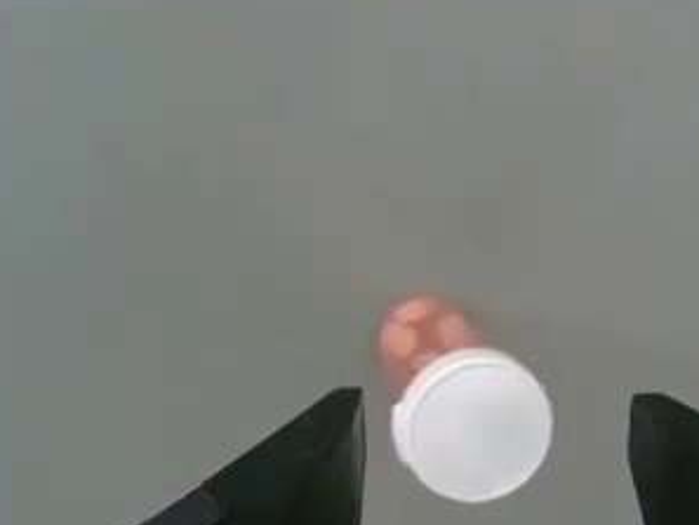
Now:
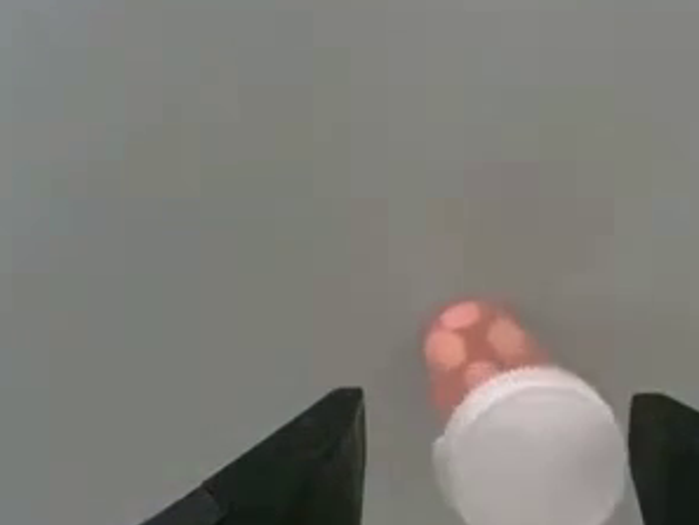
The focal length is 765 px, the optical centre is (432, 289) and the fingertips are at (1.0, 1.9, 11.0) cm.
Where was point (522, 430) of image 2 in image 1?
[464, 398]
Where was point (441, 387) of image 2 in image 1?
[393, 373]
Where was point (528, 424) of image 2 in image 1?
[469, 393]
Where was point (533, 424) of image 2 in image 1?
[473, 393]
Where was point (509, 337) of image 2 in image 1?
[454, 326]
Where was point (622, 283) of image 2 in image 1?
[553, 290]
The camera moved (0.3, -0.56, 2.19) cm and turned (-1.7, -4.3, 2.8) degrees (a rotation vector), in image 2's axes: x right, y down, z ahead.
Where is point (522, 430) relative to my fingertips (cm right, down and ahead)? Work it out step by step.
Match in image 1: (464, 398)
Lens distortion: small
Without the rotation = (464, 398) rotated by (1.7, 4.3, -2.8) degrees = (526, 372)
Disparity in y = 372 - 430 = -58 px
Pixels from centre = 372 - 289 = 83 px
Depth = (focal length * move down - pixels from centre * move ahead) / disparity = (765 * (-0.56) - 83 * 2.19) / (-58) = (-428.4 - 181.77) / (-58) = -610.17 / (-58) = 10.5 cm
Right of the camera = (x - centre x) * depth / focal length = (522 - 432) * 10.5 / 765 = 1.2 cm
Down from the camera = (y - centre y) * depth / focal length = (430 - 289) * 10.5 / 765 = 1.9 cm
Offset = (right, down, depth) - fingertips = (1.2, 1.9, 10.5) - (1.0, 1.9, 11.0) = (0.2, 0.0, -0.5) cm
Between the fingers? yes
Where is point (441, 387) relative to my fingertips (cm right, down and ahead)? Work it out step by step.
Match in image 1: (393, 373)
Lens distortion: small
Without the rotation = (393, 373) rotated by (1.7, 4.3, -2.8) degrees = (454, 350)
Disparity in y = 350 - 387 = -37 px
Pixels from centre = 350 - 289 = 61 px
Depth = (focal length * move down - pixels from centre * move ahead) / disparity = (765 * (-0.56) - 61 * 2.19) / (-37) = (-428.4 - 133.59) / (-37) = -561.99 / (-37) = 15.2 cm
Right of the camera = (x - centre x) * depth / focal length = (441 - 432) * 15.2 / 765 = 0.2 cm
Down from the camera = (y - centre y) * depth / focal length = (387 - 289) * 15.2 / 765 = 1.9 cm
Offset = (right, down, depth) - fingertips = (0.2, 1.9, 15.2) - (1.0, 1.9, 11.0) = (-0.8, 0.0, 4.2) cm
Between the fingers? no
